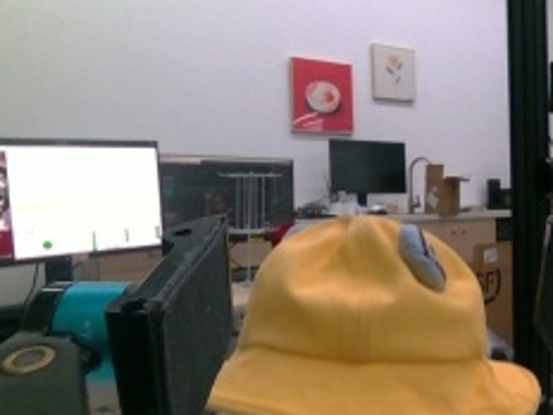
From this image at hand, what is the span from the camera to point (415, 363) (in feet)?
0.85

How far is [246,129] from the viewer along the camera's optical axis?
335.0 centimetres

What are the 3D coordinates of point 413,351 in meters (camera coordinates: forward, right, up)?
(0.261, 0.072, -0.075)

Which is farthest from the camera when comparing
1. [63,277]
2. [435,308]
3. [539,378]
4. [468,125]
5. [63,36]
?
[468,125]

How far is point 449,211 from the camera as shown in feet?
10.84

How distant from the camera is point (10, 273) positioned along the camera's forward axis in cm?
273.8

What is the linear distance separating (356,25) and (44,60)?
207.2 cm

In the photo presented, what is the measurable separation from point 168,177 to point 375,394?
169.7cm

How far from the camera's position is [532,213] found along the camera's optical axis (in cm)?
135.7

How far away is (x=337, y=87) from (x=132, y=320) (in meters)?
3.73

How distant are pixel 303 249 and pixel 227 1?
3.32 metres

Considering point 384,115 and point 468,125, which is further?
point 468,125

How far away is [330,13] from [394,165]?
1.17m

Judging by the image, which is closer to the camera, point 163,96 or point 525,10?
point 525,10

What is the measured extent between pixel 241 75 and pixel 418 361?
3.25 metres

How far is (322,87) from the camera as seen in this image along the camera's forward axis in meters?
3.62

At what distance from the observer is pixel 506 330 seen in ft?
9.56

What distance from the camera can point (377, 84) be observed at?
3821mm

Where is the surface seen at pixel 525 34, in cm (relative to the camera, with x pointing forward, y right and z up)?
(137.3, 68.9, 47.9)

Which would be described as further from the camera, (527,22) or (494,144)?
(494,144)

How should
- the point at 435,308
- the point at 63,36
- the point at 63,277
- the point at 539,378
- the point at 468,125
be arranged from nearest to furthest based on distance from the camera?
1. the point at 435,308
2. the point at 539,378
3. the point at 63,277
4. the point at 63,36
5. the point at 468,125

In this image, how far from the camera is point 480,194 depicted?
416.5 cm

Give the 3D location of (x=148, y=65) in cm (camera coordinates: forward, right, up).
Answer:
(311.3, -72.4, 81.8)
